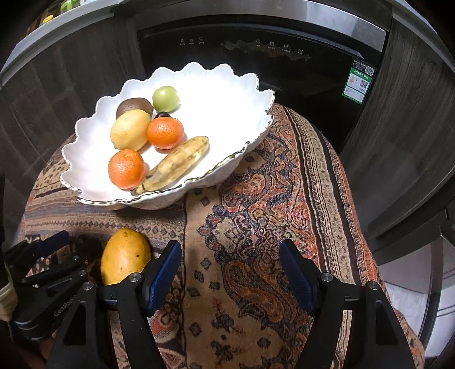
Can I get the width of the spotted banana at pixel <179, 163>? 27 mm
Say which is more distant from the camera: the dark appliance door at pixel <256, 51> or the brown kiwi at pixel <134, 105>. The dark appliance door
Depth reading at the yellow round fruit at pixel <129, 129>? 180 mm
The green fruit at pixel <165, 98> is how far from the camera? 238 mm
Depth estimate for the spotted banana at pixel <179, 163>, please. 171 mm
